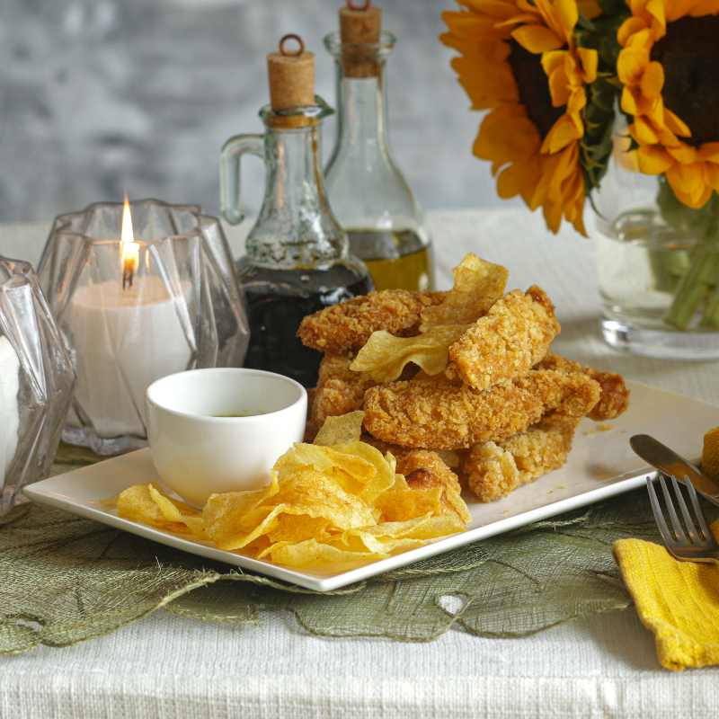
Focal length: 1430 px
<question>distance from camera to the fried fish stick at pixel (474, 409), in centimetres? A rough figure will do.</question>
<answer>About 65 cm.</answer>
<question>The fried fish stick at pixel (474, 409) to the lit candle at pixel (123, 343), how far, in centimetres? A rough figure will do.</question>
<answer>About 18 cm.</answer>
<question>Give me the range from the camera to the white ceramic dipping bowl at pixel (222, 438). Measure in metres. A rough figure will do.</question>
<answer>About 0.63 m.</answer>
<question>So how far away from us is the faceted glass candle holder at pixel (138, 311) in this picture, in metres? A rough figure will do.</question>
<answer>About 0.71 m.</answer>
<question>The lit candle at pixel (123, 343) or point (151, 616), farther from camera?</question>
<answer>The lit candle at pixel (123, 343).</answer>
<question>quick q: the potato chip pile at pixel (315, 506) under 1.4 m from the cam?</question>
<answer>Yes.</answer>
